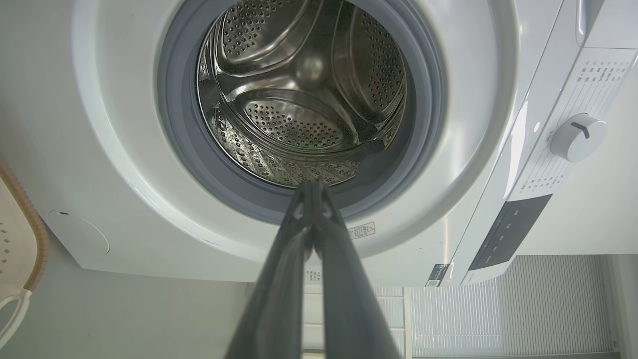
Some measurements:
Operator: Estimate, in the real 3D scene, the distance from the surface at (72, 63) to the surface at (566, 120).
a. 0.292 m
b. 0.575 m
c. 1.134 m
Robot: b. 0.575 m
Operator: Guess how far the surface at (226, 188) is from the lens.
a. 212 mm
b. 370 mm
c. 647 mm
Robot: b. 370 mm
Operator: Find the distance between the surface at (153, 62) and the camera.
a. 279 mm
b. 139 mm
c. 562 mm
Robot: a. 279 mm
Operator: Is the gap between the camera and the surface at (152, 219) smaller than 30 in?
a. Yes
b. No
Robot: a. Yes
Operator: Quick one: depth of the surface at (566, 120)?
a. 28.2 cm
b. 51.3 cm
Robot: a. 28.2 cm
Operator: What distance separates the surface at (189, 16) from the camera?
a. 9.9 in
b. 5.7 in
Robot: a. 9.9 in
